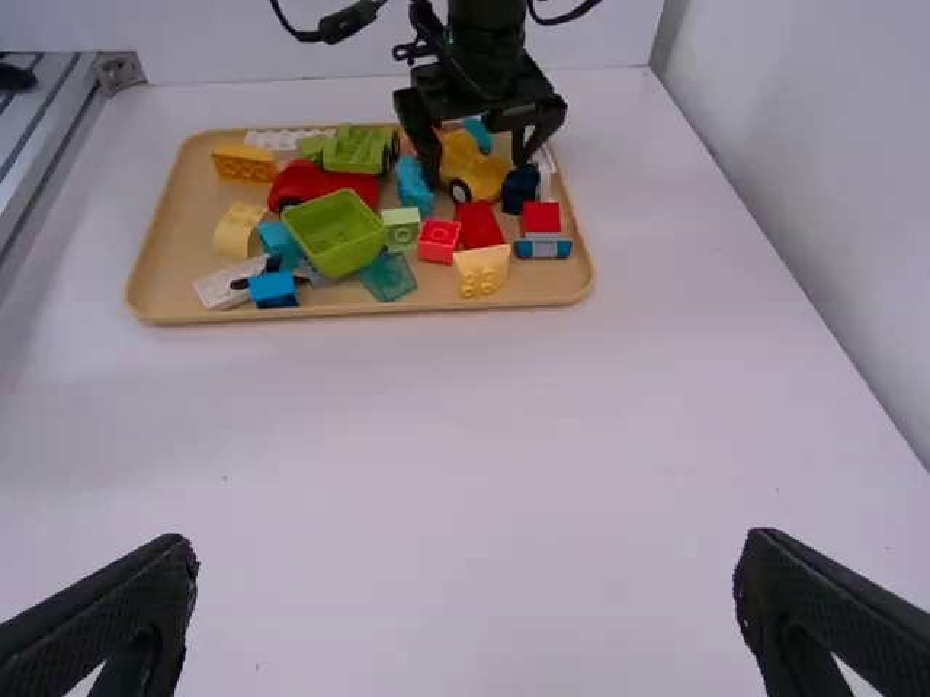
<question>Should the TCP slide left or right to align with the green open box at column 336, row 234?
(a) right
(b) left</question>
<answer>b</answer>
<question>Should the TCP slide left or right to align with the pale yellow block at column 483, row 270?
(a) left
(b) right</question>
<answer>b</answer>
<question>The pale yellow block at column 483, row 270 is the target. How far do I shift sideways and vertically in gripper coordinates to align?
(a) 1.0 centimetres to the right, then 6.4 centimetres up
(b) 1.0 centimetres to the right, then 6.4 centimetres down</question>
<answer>b</answer>
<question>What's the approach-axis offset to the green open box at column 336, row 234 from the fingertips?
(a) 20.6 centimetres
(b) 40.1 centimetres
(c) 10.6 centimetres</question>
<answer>b</answer>
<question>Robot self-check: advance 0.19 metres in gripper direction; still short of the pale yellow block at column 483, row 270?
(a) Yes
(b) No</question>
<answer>a</answer>
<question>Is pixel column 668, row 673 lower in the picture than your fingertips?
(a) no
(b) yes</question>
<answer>b</answer>
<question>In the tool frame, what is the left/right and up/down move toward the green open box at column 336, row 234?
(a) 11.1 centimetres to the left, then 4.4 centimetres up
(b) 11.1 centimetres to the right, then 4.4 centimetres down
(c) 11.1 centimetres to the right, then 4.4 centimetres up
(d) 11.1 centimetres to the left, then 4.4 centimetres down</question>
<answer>d</answer>
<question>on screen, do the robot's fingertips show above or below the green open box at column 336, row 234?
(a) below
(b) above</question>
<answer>a</answer>
